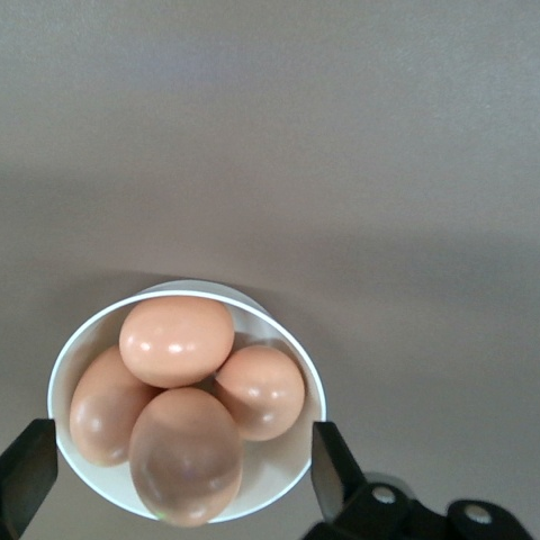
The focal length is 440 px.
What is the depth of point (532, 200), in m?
0.195
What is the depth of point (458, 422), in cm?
23.4
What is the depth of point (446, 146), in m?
0.190
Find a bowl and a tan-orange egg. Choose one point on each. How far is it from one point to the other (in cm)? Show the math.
Bowl: pixel (277, 461), depth ≈ 19.7 cm
Tan-orange egg: pixel (260, 387), depth ≈ 18.6 cm
Offset in the image plane ≈ 3.8 cm
Depth offset = 19.7 - 18.6 = 1.1 cm
Straight-line distance = sqrt(offset in the image plane^2 + depth offset^2) = sqrt(3.8^2 + 1.1^2) = 4.0 cm
